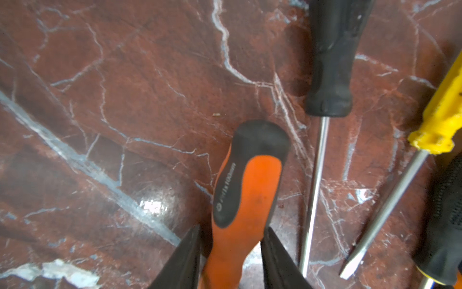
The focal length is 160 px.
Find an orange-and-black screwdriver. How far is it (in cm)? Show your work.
Location: (251, 170)
Endpoints: (213, 199), (271, 215)
Span in pixels = sqrt((271 - 213)**2 + (215 - 199)**2) = 60 px
Physical span ~ 2.8 cm
Depth = focal length * physical span / span in pixels = 160 * 2.8 / 60 = 7.5 cm
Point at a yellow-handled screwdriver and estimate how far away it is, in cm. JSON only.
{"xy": [421, 137], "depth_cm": 9.3}
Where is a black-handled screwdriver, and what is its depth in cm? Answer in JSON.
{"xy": [337, 17], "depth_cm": 6.9}
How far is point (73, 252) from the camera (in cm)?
9.2
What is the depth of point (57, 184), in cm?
8.6
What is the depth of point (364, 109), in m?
0.097
